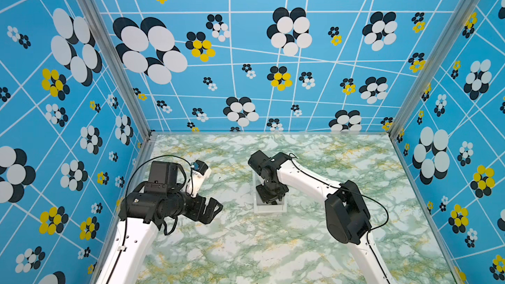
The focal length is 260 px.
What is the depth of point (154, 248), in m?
0.884
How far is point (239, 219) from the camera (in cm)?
95.1
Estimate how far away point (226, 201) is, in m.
0.998
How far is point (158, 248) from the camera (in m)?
0.884
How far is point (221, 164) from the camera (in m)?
1.115
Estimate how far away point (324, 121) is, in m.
1.227
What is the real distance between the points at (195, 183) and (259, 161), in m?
0.231
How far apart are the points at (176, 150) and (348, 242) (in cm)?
83.7
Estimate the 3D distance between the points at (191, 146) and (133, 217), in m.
0.718
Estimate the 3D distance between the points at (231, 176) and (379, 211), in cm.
58.8
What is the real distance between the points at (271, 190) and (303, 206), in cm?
20.6
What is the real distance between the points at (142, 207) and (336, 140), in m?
0.934
